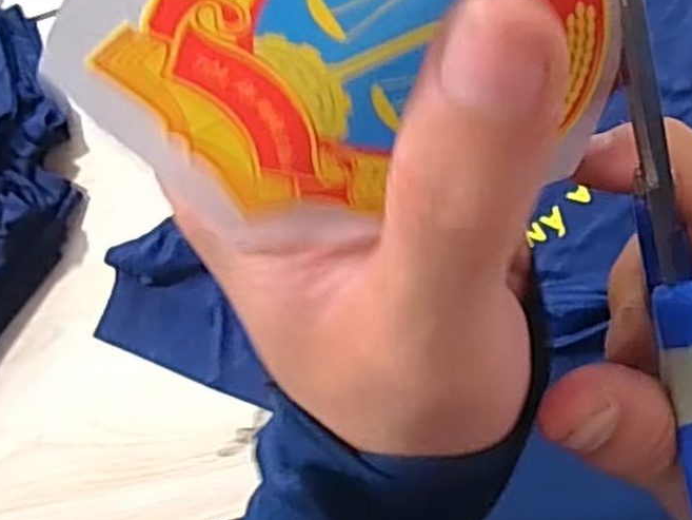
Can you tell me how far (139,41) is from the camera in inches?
4.12

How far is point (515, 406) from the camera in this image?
0.14 m

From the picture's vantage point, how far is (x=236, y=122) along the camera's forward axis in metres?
0.12

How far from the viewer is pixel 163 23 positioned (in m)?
0.10

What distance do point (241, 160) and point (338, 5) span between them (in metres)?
0.03

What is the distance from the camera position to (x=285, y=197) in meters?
0.13

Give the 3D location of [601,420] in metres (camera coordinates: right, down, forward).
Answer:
(0.047, 0.029, 0.143)

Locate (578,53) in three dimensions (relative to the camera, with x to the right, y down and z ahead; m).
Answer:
(0.035, -0.031, 0.112)

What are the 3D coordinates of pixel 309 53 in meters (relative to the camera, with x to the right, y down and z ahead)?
(-0.005, -0.029, 0.111)

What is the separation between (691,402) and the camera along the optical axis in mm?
151

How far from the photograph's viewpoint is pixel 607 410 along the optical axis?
5.62 inches

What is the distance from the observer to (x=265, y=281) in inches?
5.65

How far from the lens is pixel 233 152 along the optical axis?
0.12 metres
